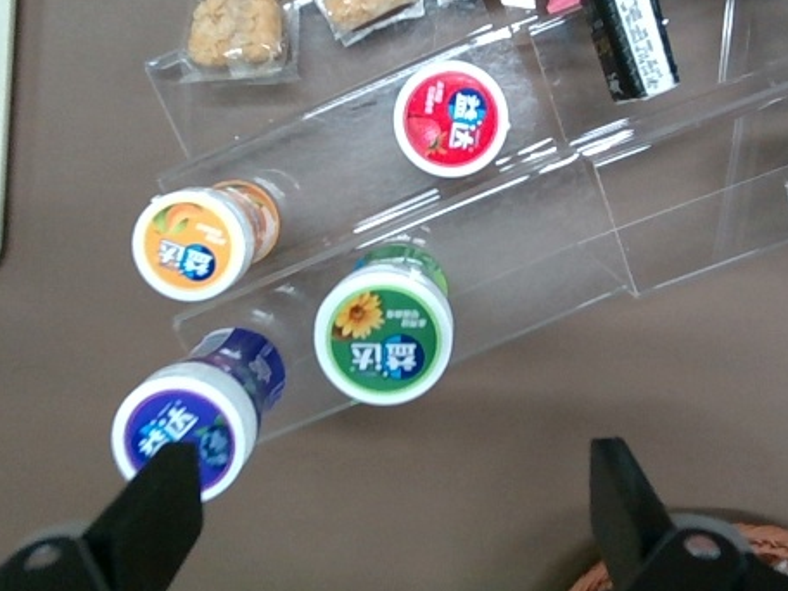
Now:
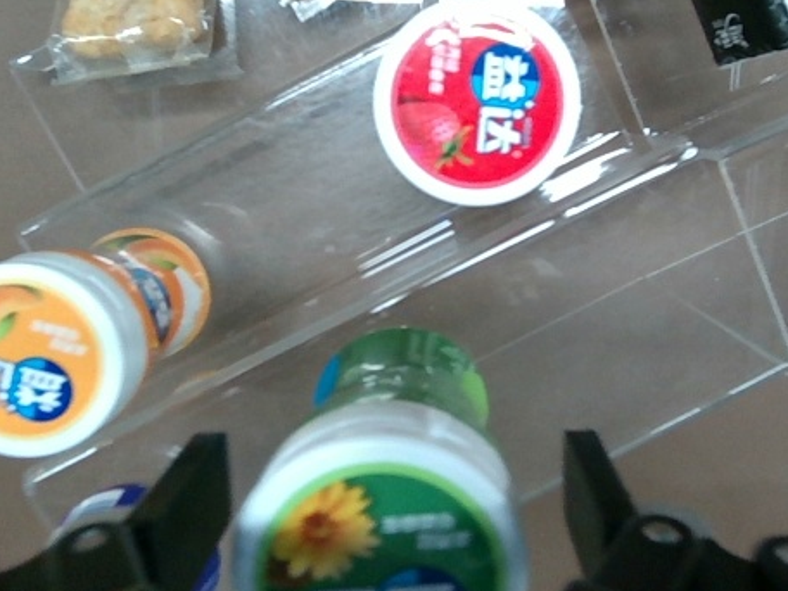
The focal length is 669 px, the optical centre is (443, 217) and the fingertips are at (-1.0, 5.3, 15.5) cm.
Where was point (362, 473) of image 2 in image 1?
[378, 289]
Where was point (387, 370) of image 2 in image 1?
[392, 259]
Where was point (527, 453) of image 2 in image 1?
[469, 330]
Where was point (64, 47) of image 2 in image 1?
[189, 58]
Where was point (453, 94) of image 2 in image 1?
[438, 114]
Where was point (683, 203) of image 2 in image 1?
[570, 184]
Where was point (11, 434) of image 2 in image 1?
[180, 287]
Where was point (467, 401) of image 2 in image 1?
[433, 277]
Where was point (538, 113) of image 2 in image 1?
[483, 128]
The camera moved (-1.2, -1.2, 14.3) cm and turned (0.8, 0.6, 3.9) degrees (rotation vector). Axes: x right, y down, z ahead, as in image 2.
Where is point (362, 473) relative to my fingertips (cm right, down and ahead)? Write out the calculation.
Same point in image 1: (378, 289)
Lens distortion: small
Without the rotation = (378, 289) rotated by (-0.8, -0.6, -3.9) degrees = (376, 303)
Parallax in y = 303 - 473 = -170 px
Pixels from centre = 303 - 217 = 86 px
Depth = (focal length · move down - pixels from centre · move ahead) / parallax = (669 · (-1.2) - 86 · 14.3) / (-170) = (-802.8 - 1229.8) / (-170) = -2032.6 / (-170) = 12.0 cm
Right of the camera = (x - centre x) · depth / focal length = (362 - 443) · 12.0 / 669 = -1.5 cm
Down from the camera = (y - centre y) · depth / focal length = (473 - 217) · 12.0 / 669 = 4.6 cm
From the fingertips = (right, down, depth) - fingertips = (-1.5, 4.6, 12.0) - (-1.0, 5.3, 15.5) = (-0.5, -0.7, -3.5) cm
If I closed now, would that point be between the fingertips? maybe
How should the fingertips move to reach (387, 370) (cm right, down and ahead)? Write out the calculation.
Same point in image 1: (392, 259)
Lens distortion: small
Without the rotation = (392, 259) rotated by (-0.8, -0.6, -3.9) degrees = (388, 272)
Parallax in y = 272 - 370 = -98 px
Pixels from centre = 272 - 217 = 55 px
Depth = (focal length · move down - pixels from centre · move ahead) / parallax = (669 · (-1.2) - 55 · 14.3) / (-98) = (-802.8 - 786.5) / (-98) = -1589.3 / (-98) = 16.2 cm
Right of the camera = (x - centre x) · depth / focal length = (387 - 443) · 16.2 / 669 = -1.4 cm
Down from the camera = (y - centre y) · depth / focal length = (370 - 217) · 16.2 / 669 = 3.7 cm
From the fingertips = (right, down, depth) - fingertips = (-1.4, 3.7, 16.2) - (-1.0, 5.3, 15.5) = (-0.4, -1.6, 0.7) cm
If I closed now, would that point be between the fingertips? maybe
